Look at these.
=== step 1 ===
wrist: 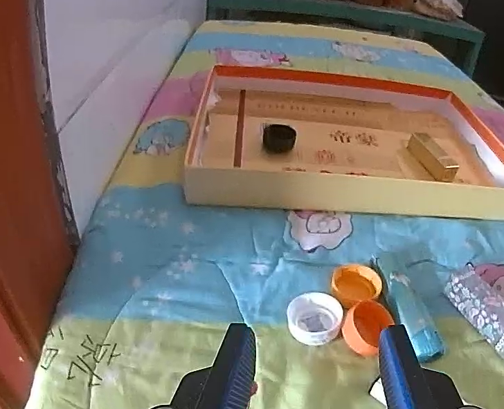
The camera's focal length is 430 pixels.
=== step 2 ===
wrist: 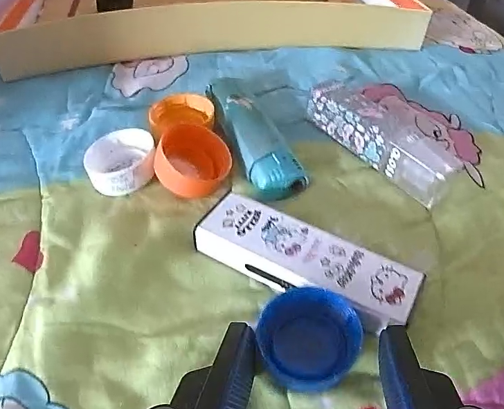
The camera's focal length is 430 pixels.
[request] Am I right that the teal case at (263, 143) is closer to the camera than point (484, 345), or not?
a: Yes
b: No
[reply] b
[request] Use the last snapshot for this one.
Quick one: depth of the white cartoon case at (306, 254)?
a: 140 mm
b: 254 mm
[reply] a
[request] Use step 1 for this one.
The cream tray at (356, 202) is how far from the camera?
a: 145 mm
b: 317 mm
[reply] b
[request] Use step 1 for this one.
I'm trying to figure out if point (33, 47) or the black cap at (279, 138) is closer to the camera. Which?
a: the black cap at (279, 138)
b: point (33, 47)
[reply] b
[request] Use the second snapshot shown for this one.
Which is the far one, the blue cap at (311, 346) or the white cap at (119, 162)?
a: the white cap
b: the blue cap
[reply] a
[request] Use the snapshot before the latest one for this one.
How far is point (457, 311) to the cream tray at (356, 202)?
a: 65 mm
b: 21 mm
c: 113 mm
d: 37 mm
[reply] c
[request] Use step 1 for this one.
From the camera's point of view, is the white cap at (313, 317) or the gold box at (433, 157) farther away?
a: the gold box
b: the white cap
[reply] a
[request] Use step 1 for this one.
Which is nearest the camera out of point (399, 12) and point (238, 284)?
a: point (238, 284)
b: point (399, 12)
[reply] a
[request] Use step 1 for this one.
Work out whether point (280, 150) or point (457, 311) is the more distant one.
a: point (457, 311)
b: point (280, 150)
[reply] b
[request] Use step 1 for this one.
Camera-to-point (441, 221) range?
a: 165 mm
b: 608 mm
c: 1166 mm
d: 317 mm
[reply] d
